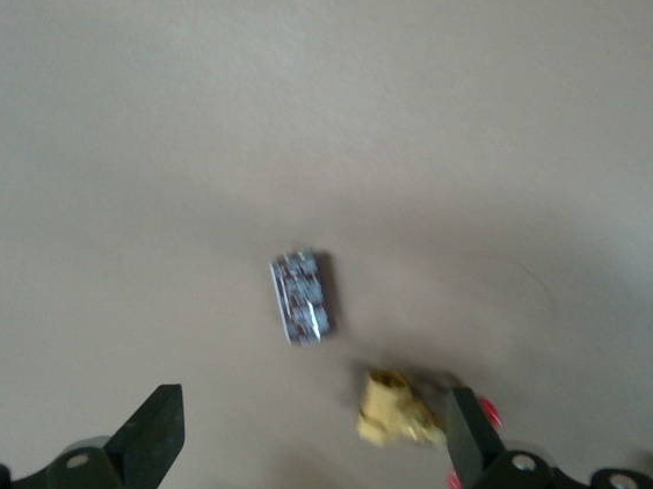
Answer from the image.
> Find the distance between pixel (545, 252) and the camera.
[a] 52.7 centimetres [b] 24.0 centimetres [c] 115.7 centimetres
[b]
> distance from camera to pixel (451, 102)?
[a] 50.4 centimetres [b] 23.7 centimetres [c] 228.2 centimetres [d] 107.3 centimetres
[b]
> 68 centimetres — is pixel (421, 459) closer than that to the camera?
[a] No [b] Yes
[b]
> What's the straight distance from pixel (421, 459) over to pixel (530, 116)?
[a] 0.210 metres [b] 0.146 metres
[a]
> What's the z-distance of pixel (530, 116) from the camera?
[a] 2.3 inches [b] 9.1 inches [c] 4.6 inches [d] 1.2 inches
[b]
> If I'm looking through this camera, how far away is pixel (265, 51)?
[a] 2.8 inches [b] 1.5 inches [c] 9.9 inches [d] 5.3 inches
[c]
